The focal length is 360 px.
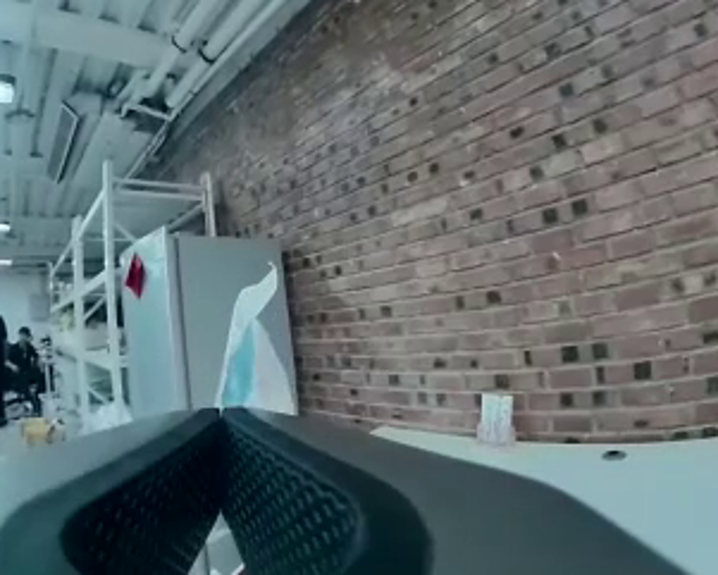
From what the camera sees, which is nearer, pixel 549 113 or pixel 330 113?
pixel 549 113

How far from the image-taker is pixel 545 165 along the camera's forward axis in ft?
3.084

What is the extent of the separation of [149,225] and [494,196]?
1.986 meters

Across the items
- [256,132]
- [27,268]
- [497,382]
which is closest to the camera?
[497,382]

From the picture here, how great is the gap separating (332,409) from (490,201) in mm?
934

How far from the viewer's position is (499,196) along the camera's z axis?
1024 mm

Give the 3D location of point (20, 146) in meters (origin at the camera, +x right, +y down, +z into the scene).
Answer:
(-2.744, -1.133, 1.938)

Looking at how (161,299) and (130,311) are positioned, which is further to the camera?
(130,311)

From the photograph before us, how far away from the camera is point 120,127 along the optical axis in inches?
72.84

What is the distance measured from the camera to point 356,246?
1.331 meters

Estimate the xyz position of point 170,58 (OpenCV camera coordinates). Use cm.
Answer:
(-84.5, -111.1, 134.0)

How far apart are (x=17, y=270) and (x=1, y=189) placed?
67.81 inches

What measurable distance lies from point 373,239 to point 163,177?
1.899 metres

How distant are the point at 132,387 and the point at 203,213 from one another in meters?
1.024

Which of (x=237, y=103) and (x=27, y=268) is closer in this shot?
(x=237, y=103)

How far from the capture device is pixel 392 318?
126.2cm

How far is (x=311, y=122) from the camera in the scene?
140.6cm

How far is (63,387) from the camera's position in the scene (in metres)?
1.997

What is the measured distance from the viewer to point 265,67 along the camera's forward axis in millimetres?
1543

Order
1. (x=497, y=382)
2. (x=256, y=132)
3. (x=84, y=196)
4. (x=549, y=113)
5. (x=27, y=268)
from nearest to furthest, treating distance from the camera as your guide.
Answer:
(x=549, y=113) → (x=497, y=382) → (x=256, y=132) → (x=84, y=196) → (x=27, y=268)

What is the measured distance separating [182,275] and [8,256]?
4.661 metres

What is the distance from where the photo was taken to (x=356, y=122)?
4.190 feet

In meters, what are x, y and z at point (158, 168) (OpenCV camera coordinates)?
(-1.515, -0.918, 2.371)
